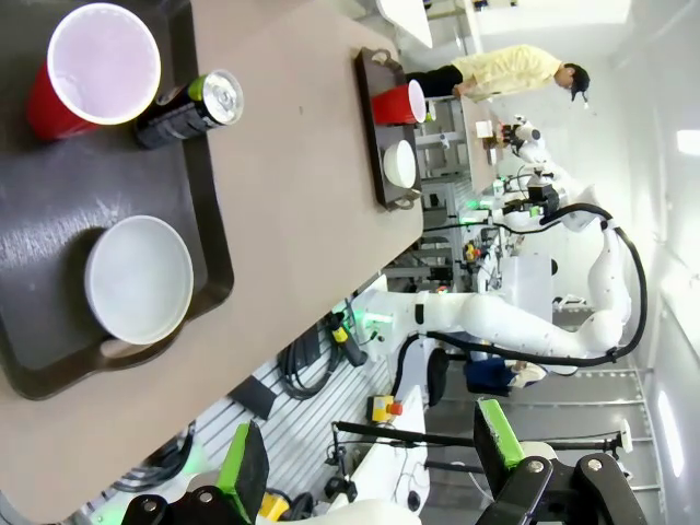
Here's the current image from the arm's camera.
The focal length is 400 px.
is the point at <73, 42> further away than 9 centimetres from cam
Yes
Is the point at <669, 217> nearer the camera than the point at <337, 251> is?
No
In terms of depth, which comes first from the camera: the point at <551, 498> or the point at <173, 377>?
point at <551, 498>
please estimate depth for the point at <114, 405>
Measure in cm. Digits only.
35.6
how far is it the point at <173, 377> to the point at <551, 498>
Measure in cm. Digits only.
43.8
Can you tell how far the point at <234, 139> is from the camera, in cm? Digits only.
50.6
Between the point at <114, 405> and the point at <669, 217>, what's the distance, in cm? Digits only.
393.5
